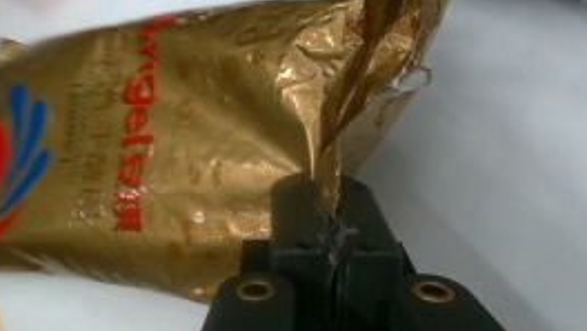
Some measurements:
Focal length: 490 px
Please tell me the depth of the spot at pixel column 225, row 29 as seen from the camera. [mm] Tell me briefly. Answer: The camera is 112 millimeters from the spot at pixel column 225, row 29.
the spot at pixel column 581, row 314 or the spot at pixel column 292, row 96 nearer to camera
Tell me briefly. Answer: The spot at pixel column 292, row 96 is the nearer one.
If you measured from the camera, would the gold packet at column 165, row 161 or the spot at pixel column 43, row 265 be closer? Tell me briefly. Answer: The gold packet at column 165, row 161, I think.
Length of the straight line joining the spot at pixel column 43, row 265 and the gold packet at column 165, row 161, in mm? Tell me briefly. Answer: Straight line: 69 millimeters.
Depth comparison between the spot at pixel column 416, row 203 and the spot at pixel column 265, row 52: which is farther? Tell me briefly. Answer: The spot at pixel column 416, row 203 is farther.
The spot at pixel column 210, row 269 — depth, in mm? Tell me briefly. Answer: Looks like 107 millimeters.
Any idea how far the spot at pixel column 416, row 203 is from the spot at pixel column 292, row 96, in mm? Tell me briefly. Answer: They're about 66 millimeters apart.
